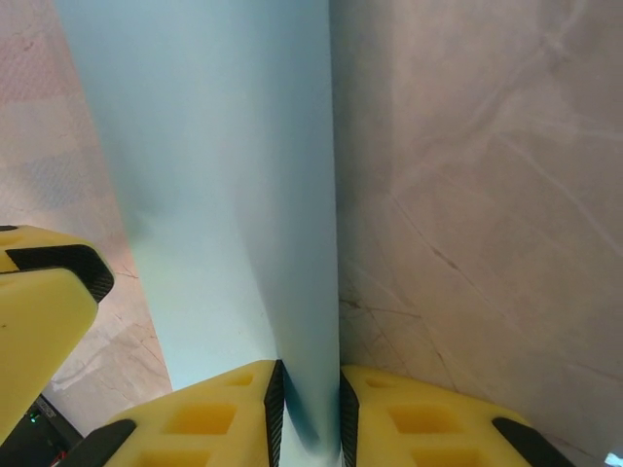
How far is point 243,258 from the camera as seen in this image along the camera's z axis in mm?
94

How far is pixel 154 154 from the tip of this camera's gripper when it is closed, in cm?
7.0

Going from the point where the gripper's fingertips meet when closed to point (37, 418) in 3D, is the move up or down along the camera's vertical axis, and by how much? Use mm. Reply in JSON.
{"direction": "down", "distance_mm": 162}

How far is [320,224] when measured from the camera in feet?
0.24

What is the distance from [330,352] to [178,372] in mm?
95

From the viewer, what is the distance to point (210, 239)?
100 millimetres

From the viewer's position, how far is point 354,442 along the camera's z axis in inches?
2.96

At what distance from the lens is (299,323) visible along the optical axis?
8.4cm

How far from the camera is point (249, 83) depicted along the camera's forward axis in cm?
7.1

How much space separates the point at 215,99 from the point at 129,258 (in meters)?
0.08

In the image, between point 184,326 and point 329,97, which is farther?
point 184,326

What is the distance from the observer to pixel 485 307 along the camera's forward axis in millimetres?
62

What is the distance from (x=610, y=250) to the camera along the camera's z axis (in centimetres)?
4.8

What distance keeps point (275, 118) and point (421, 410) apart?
0.06 m

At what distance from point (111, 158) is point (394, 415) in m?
0.10

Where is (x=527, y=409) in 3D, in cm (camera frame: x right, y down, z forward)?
(3.8, 3.0, 6.5)

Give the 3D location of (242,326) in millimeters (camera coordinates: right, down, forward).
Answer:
(-18, 26, 108)

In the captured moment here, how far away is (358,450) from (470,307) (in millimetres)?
34

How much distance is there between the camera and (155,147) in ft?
0.32

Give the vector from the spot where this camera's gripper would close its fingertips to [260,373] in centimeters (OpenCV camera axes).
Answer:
(-1.1, -0.6, -1.2)

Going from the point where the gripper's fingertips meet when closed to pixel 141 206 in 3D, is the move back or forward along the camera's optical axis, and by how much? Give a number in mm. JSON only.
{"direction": "forward", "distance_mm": 23}

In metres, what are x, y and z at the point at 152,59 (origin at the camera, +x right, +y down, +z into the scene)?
(-0.034, -0.039, 0.085)

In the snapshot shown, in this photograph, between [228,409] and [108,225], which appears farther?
[108,225]

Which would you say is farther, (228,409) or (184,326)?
(184,326)

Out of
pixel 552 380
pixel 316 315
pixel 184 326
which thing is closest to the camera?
pixel 552 380

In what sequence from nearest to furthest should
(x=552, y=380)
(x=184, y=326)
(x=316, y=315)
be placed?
(x=552, y=380)
(x=316, y=315)
(x=184, y=326)
